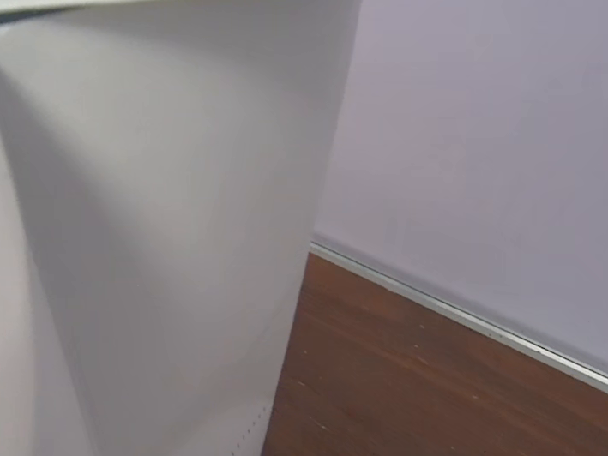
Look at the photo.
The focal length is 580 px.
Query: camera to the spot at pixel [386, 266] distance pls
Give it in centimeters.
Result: Close to 52.6cm.
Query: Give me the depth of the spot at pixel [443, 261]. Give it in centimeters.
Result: I'd say 49.5cm.
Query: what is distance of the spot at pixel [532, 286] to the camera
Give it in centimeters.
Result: Maybe 46.6cm.
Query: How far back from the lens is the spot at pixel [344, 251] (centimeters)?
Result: Depth: 54.5cm.
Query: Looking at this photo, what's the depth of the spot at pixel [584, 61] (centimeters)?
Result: The depth is 41.3cm.
